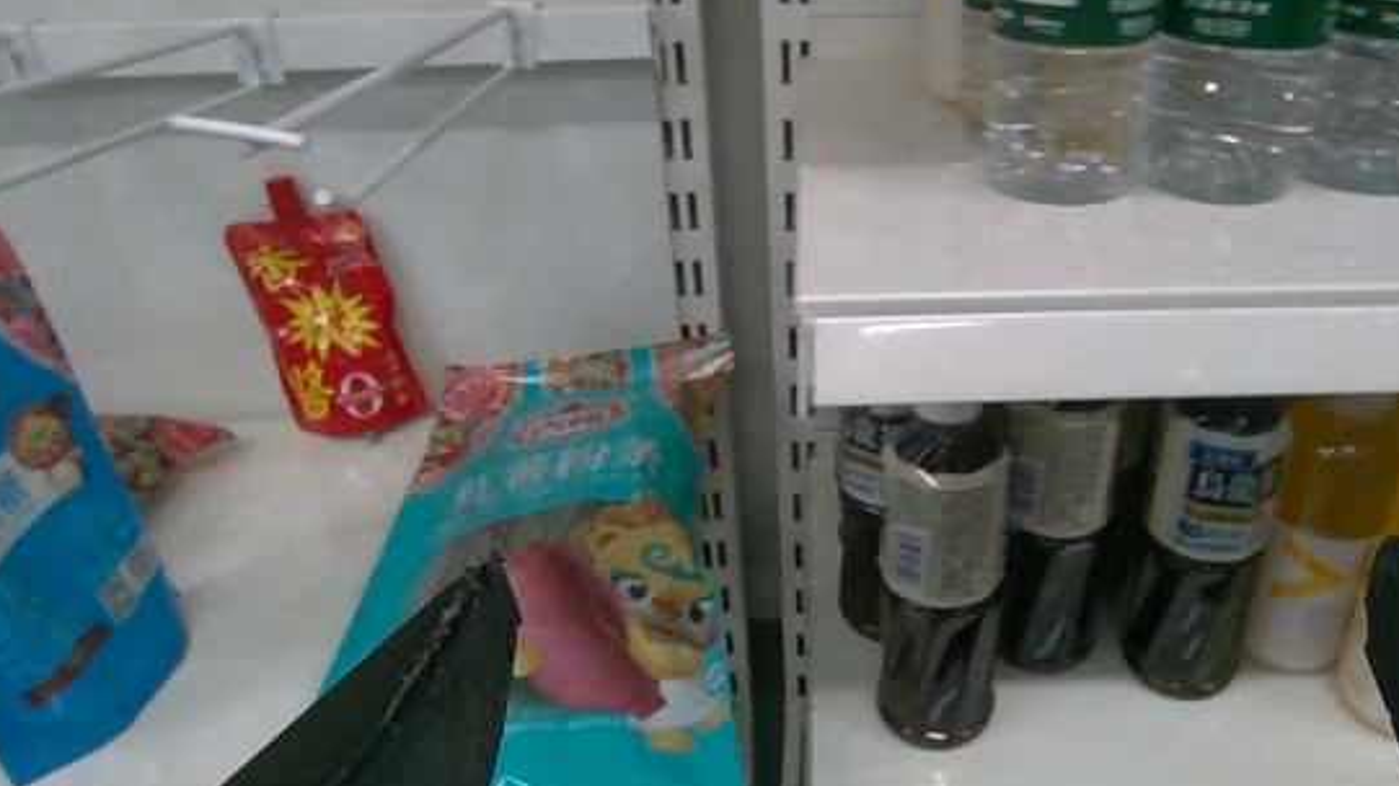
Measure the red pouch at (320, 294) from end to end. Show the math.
Actual size ~ 17.9 cm
Edges: (277, 179), (374, 436)
Size in the image = sqrt((374 - 277)**2 + (436 - 179)**2) = 275 px
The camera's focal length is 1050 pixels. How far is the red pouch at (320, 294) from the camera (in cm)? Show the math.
Depth = focal length * actual size / size in the image = 1050 * 17.9 / 275 = 68.3 cm
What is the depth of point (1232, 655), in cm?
56.4
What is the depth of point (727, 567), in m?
0.880
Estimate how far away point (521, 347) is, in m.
0.734
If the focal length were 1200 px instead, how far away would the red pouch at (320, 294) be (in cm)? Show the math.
Depth = focal length * actual size / size in the image = 1200 * 17.9 / 275 = 78.1 cm
